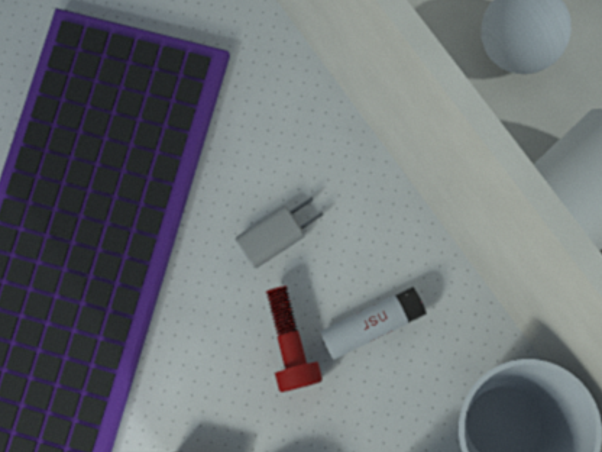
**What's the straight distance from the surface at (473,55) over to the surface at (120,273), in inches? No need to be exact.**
~11 inches

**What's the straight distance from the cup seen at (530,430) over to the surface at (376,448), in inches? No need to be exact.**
~4 inches

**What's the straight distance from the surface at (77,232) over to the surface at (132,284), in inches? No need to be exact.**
~2 inches

